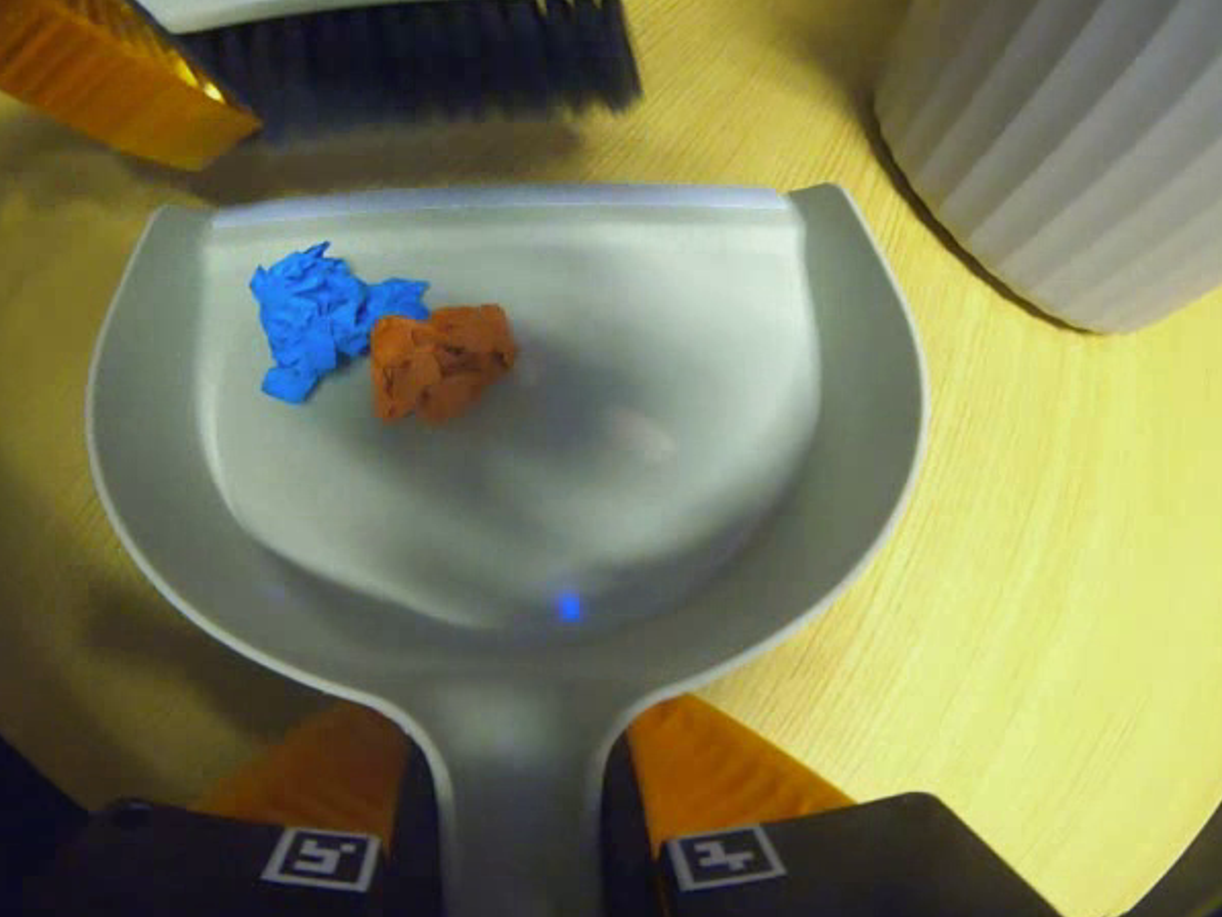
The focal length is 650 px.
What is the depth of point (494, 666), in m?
0.127
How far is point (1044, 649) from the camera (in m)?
0.155
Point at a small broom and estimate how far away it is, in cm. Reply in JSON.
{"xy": [412, 31], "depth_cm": 14.0}
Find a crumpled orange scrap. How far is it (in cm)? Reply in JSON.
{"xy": [439, 361], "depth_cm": 17.0}
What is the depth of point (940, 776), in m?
0.139
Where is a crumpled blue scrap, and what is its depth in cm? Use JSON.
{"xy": [312, 316], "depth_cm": 17.5}
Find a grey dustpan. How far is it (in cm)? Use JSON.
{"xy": [516, 533], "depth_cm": 15.7}
